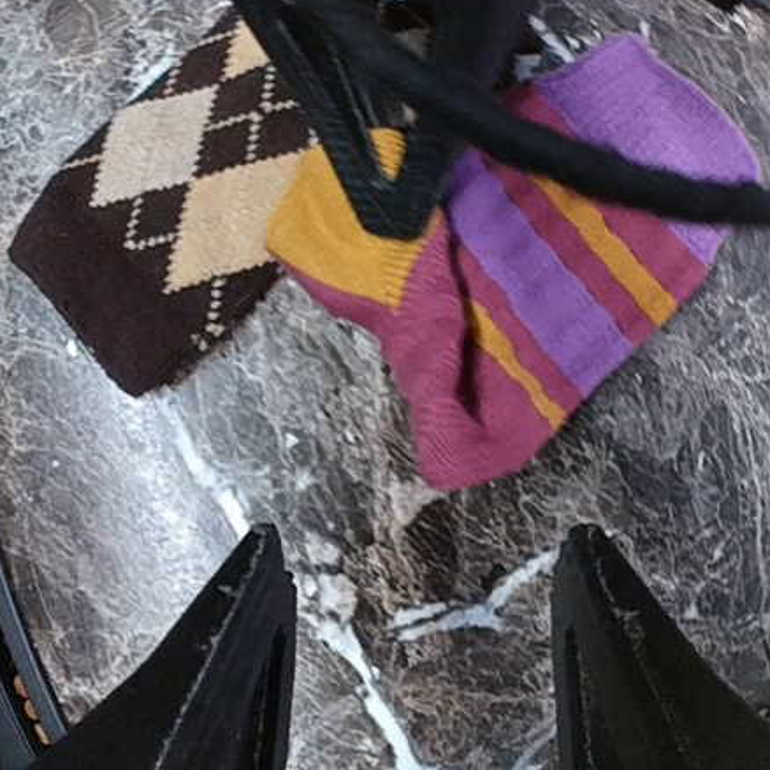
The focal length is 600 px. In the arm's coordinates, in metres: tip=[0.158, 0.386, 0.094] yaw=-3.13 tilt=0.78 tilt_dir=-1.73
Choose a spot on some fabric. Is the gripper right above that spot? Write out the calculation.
Fabric: at (141, 241)
Spot straight below the gripper: (376, 505)
Gap right in the picture ≈ -0.069 m
Gap up in the picture ≈ 0.072 m
Picture right, in the arm's axes = (cos(yaw), sin(yaw)) = (cos(-3.13), sin(-3.13)) = (-1.000, -0.012)
Picture up, in the arm's axes = (-sin(yaw), cos(yaw)) = (0.012, -1.000)
Move = gap right · picture right + gap up · picture up = -0.069 · (-1.000, -0.012) + 0.072 · (0.012, -1.000) = (0.070, -0.071) m
New position = tip + move = (0.158, 0.386) + (0.070, -0.071) = (0.228, 0.315) m
Length of the move = √(0.070² + (-0.071)²) = 0.100 m
Lined up (within 0.02 m)? 0.100 ≥ 0.02, so no
